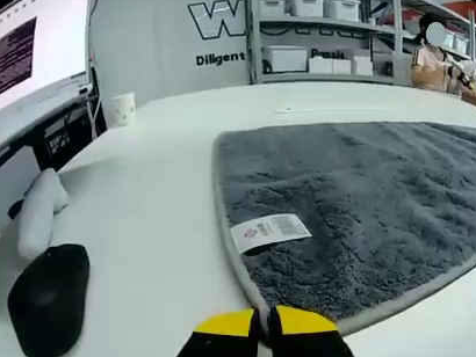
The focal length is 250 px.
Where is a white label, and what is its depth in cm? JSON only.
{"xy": [269, 232], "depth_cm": 16.6}
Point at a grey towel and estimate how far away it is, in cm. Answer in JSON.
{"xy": [397, 206], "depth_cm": 18.0}
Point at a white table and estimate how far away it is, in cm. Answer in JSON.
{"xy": [165, 212], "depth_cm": 20.7}
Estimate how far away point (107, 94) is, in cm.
209.6
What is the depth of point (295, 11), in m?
1.708
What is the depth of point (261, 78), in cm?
203.3
